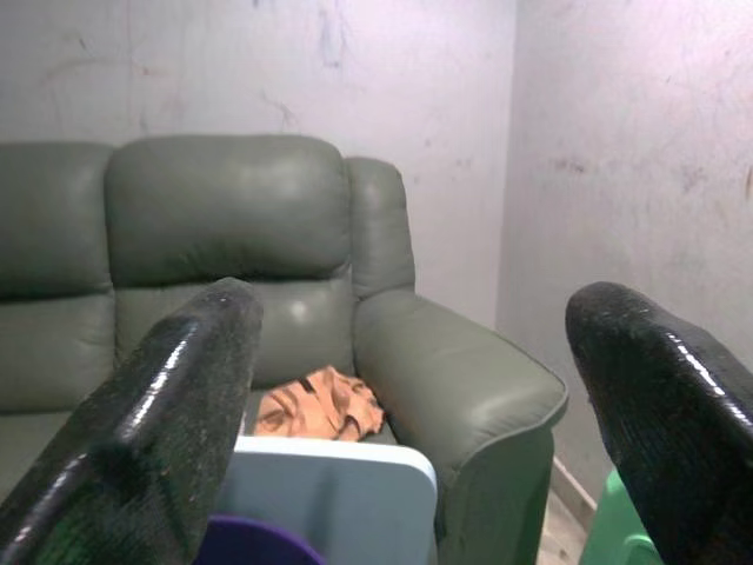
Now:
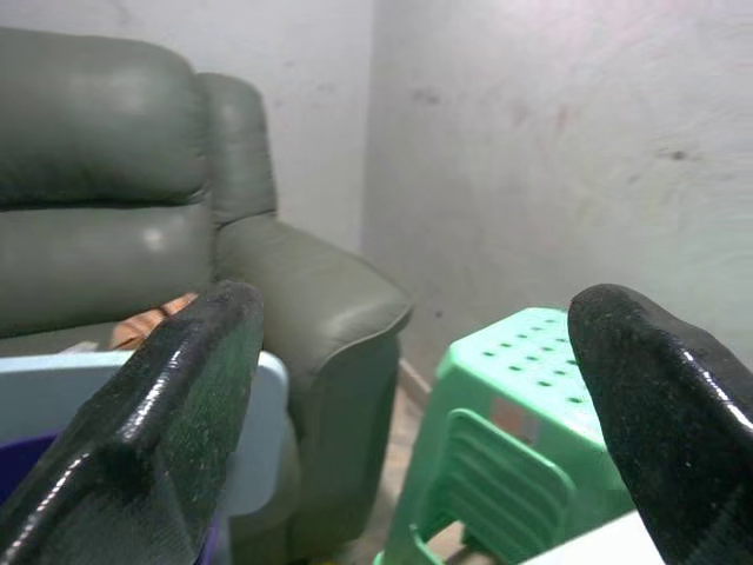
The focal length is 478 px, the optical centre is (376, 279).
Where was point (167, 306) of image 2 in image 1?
[309, 379]
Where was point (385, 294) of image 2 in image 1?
[536, 381]
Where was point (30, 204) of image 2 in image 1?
[199, 280]
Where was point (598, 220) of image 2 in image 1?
out of view
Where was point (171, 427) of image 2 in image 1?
on the gripper
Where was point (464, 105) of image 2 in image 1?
[617, 172]
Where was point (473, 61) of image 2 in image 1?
[627, 127]
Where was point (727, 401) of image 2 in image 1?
on the gripper
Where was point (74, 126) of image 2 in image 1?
[239, 211]
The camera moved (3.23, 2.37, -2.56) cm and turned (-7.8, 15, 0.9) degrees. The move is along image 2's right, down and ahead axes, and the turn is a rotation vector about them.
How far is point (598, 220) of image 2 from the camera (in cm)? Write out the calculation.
Same point in image 1: out of view, so can't triangulate
Depth ≈ 79.1 cm
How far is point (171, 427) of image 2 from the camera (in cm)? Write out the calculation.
Same point in image 1: it moves with the camera, so can't triangulate
Depth ≈ 6.1 cm
